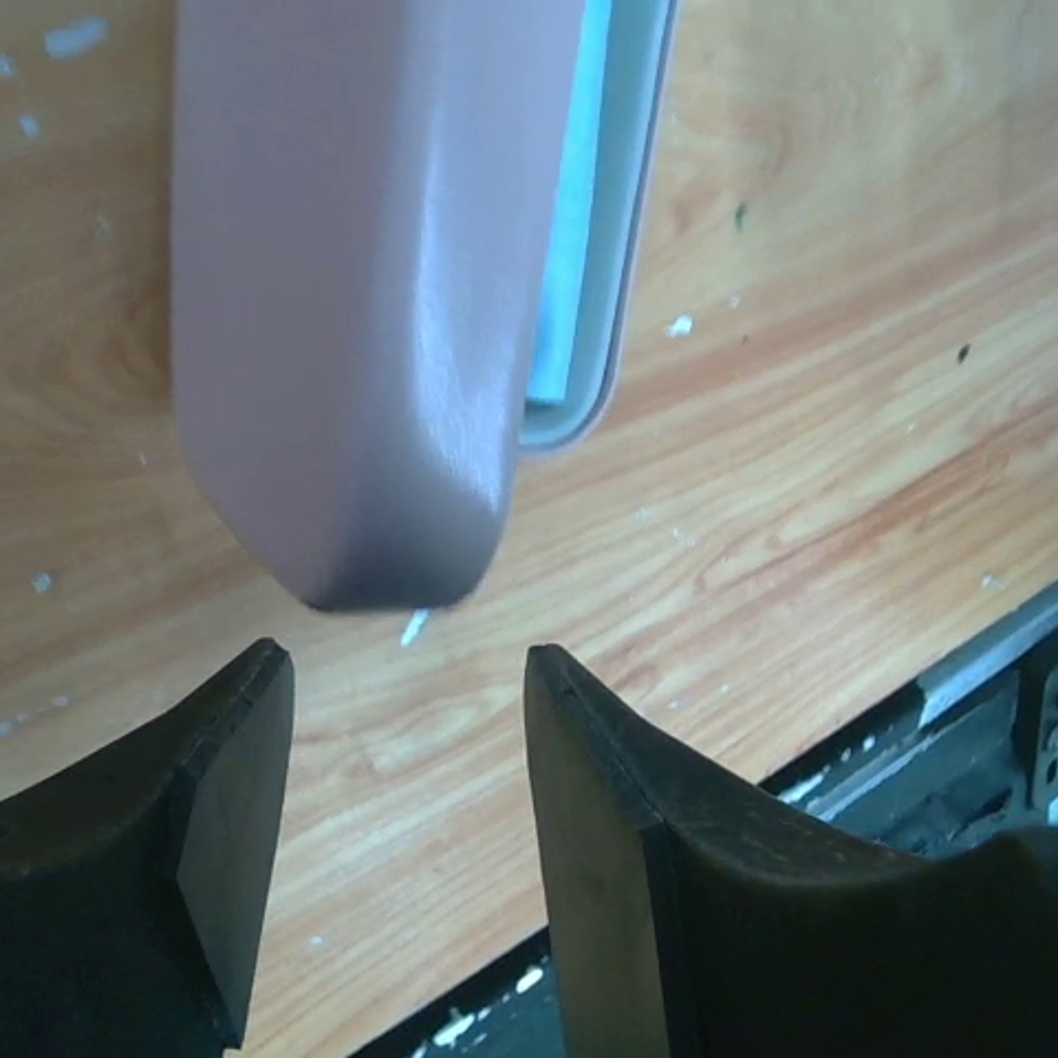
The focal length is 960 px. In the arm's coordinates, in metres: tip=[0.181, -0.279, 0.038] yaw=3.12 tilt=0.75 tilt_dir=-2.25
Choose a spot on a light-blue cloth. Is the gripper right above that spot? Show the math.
Light-blue cloth: pixel (565, 307)
Where the gripper would land: (322, 593)
Gap right in the picture ≈ 0.040 m
Gap up in the picture ≈ 0.052 m
Picture right, in the arm's axes = (cos(yaw), sin(yaw)) = (cos(3.12), sin(3.12)) = (-1.000, 0.022)
Picture up, in the arm's axes = (-sin(yaw), cos(yaw)) = (-0.022, -1.000)
Move = gap right × picture right + gap up × picture up = 0.040 × (-1.000, 0.022) + 0.052 × (-0.022, -1.000) = (-0.041, -0.051) m
New position = tip + move = (0.181, -0.279) + (-0.041, -0.051) = (0.140, -0.330) m
Length of the move = √((-0.041)² + (-0.051)²) = 0.065 m
Lined up (within 0.02 m)? 0.065 ≥ 0.02, so no
